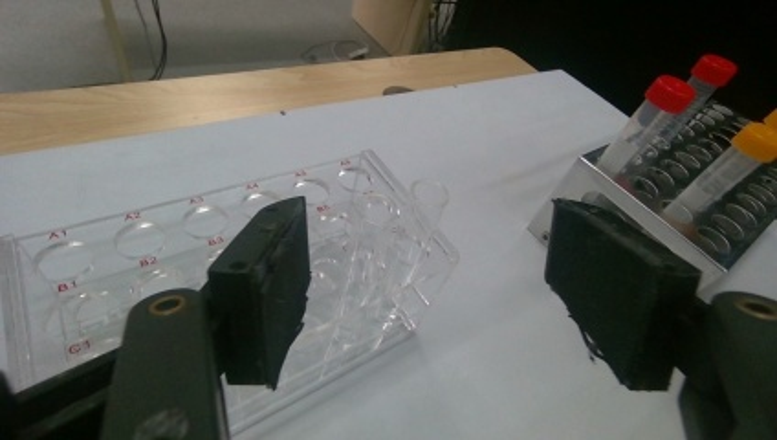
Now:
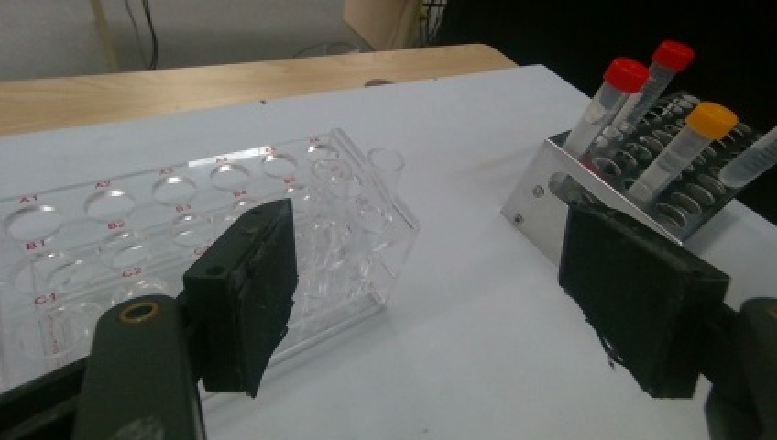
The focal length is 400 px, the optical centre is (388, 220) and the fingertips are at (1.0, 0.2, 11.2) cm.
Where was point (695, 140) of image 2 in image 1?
[741, 162]
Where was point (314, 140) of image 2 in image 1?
[345, 162]
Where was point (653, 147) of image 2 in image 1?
[689, 164]
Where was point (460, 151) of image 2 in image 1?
[484, 164]
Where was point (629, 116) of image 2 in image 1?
[663, 130]
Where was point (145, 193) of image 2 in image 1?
[175, 225]
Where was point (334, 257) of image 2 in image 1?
[369, 289]
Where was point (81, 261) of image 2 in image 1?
[113, 302]
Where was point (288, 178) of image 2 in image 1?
[321, 206]
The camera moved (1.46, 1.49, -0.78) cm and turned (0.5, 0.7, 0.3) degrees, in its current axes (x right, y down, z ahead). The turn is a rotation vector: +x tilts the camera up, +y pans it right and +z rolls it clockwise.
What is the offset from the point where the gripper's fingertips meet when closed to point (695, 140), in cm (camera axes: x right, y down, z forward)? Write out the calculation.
Match in image 1: (741, 162)
Lens distortion: small
Without the rotation = (741, 162) rotated by (-0.5, -0.7, -0.3) degrees = (732, 164)
Parallax in x = 732 − 695 = 37 px
Pixels from centre = 732 − 388 = 344 px
Depth = (focal length × move right − pixels from centre × move ahead) ÷ parallax = (400 × 1.46 − 344 × (-0.78)) ÷ 37 = (584 − (-268.32)) ÷ 37 = 852.32 ÷ 37 = 23.0 cm
Right of the camera ≈ 17.9 cm
Down from the camera ≈ -4.7 cm
From the fingertips = (right, down, depth) − fingertips = (17.9, -4.7, 23.0) − (1.0, 0.2, 11.2) = (16.9, -4.9, 11.8) cm
If I closed now, would that point be between the fingertips? no
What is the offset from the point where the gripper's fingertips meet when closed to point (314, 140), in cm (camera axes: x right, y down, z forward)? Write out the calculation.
Match in image 1: (345, 162)
Lens distortion: small
Without the rotation = (345, 162) rotated by (-0.5, -0.7, -0.3) degrees = (340, 166)
Parallax in x = 340 − 314 = 26 px
Pixels from centre = 340 − 388 = -48 px
Depth = (focal length × move right − pixels from centre × move ahead) ÷ parallax = (400 × 1.46 − (-48) × (-0.78)) ÷ 26 = (584 − 37.44) ÷ 26 = 546.56 ÷ 26 = 21.0 cm
Right of the camera = (x − centre x) × depth ÷ focal length = (314 − 388) × 21.0 ÷ 400 = -3.9 cm
Down from the camera = (y − centre y) × depth ÷ focal length = (140 − 220) × 21.0 ÷ 400 = -4.2 cm
From the fingertips = (right, down, depth) − fingertips = (-3.9, -4.2, 21.0) − (1.0, 0.2, 11.2) = (-4.9, -4.4, 9.8) cm
If I closed now, would that point be between the fingertips? no
